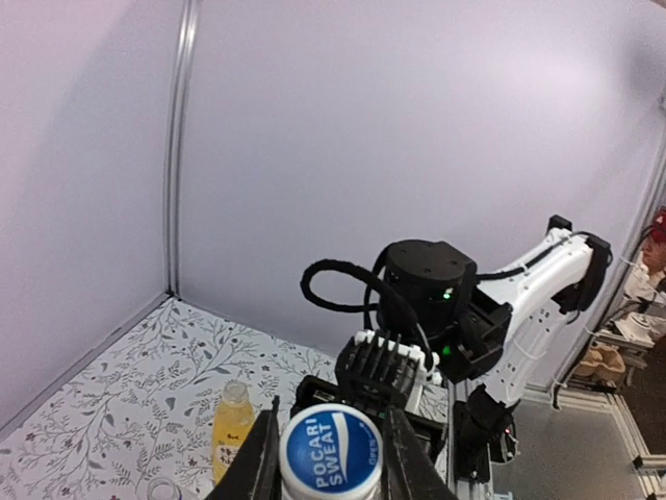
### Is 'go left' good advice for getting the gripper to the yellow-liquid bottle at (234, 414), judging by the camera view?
yes

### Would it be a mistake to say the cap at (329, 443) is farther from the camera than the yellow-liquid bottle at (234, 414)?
yes

